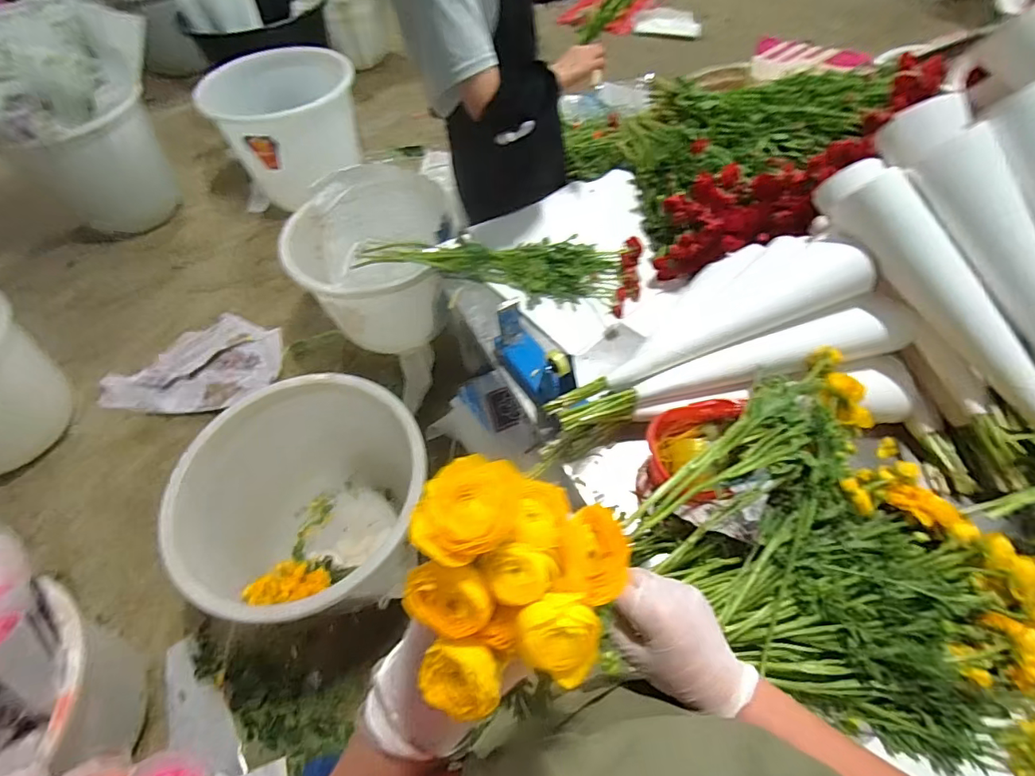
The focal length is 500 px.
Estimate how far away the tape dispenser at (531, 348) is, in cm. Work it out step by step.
Opposite edges: (498, 309), (570, 392)
True span: about 18.1 cm
Apparent span = sqrt((570 - 498)^2 + (392 - 309)^2) = 110 px
Distance from the camera = focal length * true span / apparent span = 500 * 18.1 / 110 = 82.3 cm
